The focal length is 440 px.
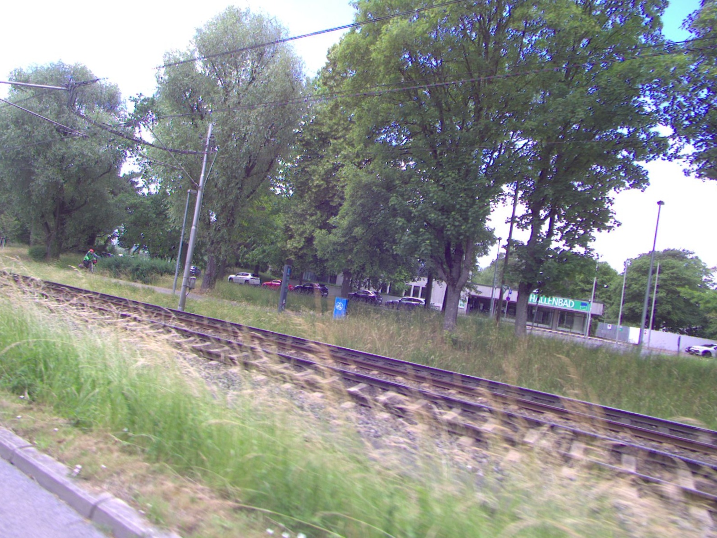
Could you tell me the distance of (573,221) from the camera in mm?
17577

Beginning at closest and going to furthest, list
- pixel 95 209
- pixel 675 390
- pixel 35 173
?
1. pixel 675 390
2. pixel 35 173
3. pixel 95 209

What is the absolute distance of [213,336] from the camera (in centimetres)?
1140

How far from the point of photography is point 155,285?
31568mm

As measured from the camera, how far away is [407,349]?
16748 millimetres

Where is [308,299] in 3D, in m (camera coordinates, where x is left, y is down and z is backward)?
(3.56, 2.08, -31.46)

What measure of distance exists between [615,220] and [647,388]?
598 cm

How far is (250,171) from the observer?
28535 millimetres

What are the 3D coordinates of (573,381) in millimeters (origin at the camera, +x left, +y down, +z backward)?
(-6947, 3485, -14239)

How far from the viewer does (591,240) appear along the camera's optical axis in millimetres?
15647

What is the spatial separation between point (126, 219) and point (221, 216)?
19065 millimetres

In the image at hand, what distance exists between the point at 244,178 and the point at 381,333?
15610mm

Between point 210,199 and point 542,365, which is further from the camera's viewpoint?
point 210,199

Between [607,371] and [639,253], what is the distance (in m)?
67.2

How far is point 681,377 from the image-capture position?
45.0 feet

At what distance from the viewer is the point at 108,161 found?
37363mm

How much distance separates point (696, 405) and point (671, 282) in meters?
55.0

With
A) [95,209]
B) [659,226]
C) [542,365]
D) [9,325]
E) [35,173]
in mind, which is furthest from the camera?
[95,209]

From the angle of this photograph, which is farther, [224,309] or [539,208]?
[224,309]

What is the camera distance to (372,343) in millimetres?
17656

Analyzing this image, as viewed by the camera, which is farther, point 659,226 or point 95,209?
point 95,209

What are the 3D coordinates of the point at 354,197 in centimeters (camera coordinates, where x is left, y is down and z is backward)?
(19, -325, -2107)

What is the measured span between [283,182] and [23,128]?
68.5 ft
